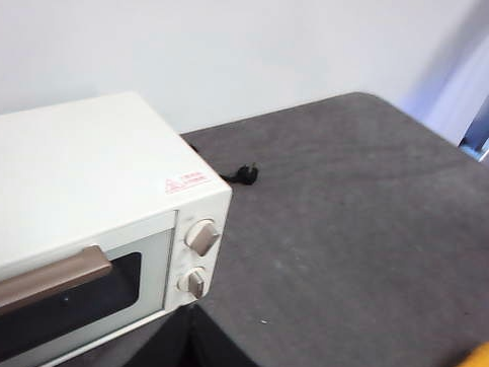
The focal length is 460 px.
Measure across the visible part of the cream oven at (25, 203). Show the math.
Physical span ≈ 26.5 cm
Opposite edges: (9, 114), (55, 364)
Span in pixels = √((55 - 9)² + (364 - 114)²) = 254 px
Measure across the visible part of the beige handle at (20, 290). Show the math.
Physical span ≈ 2.5 cm
Opposite edges: (15, 276), (25, 305)
Span in pixels = √((25 - 15)² + (305 - 276)²) = 31 px
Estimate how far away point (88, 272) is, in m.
0.37
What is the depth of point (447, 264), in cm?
70.0
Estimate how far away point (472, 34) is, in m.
1.17
